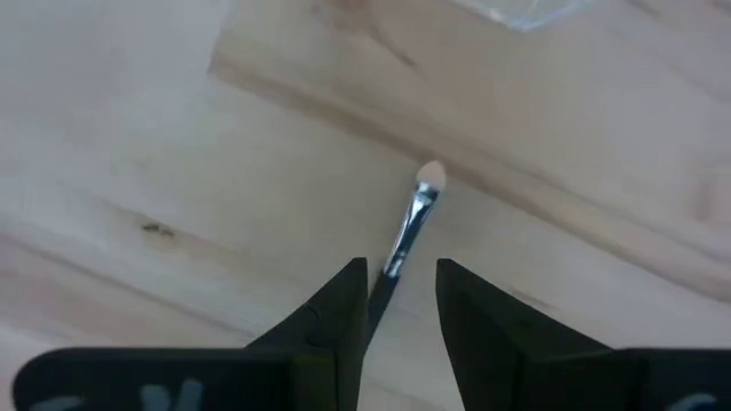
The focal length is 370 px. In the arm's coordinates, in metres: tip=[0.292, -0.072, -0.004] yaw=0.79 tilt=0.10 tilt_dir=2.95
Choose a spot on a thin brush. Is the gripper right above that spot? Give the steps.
Thin brush: at (411, 217)
Spot straight below the gripper: (400, 256)
Offset right in the image ≈ 0.004 m
Offset up in the image ≈ 0.013 m
Image right, in the arm's axes = (cos(yaw), sin(yaw)) = (cos(0.79), sin(0.79)) = (0.704, 0.710)
Image up, in the arm's axes = (-sin(yaw), cos(yaw)) = (-0.710, 0.704)
Move = offset right × image right + offset up × image up = 0.004 × (0.704, 0.710) + 0.013 × (-0.710, 0.704) = (-0.006, 0.012) m
Goal = tip + move = (0.292, -0.072) + (-0.006, 0.012) = (0.286, -0.060) m
Length of the move = √((-0.006)² + 0.012²) = 0.013 m
Lined up (within 0.02 m)? 0.013 < 0.02, so yes
